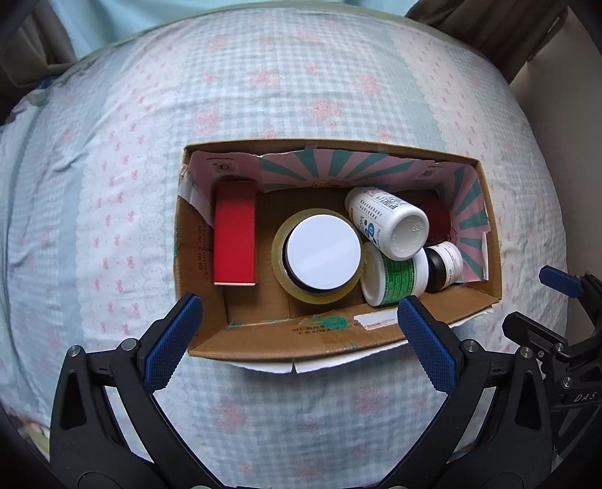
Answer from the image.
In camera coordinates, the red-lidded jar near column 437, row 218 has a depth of 23.6 cm.
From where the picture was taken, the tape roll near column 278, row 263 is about 20.9 cm away.
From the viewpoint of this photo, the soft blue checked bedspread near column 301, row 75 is 30.1 cm away.
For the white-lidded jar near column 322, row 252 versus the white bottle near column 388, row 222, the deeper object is the white-lidded jar.
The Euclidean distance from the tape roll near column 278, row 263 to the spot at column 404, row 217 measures 11.6 cm.
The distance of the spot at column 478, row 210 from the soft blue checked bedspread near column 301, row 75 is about 31.0 cm.
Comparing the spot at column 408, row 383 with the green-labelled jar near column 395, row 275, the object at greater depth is the spot at column 408, row 383.
